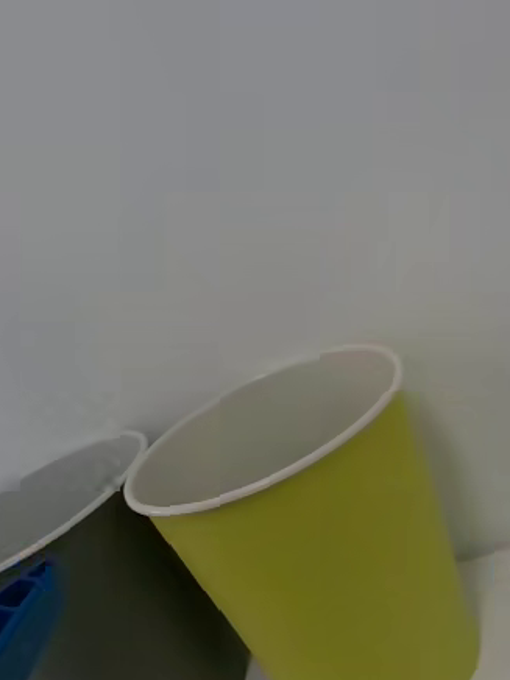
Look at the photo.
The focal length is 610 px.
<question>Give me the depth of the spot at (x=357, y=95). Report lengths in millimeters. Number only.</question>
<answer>435</answer>
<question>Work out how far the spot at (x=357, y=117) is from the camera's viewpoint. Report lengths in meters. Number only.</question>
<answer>0.439</answer>
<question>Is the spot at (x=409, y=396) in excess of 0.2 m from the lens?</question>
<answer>Yes</answer>
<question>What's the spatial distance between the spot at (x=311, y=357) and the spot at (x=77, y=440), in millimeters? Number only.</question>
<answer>242</answer>
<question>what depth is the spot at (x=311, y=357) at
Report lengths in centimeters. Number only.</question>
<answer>48.7</answer>
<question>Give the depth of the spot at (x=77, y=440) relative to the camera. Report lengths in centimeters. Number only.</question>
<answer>57.6</answer>
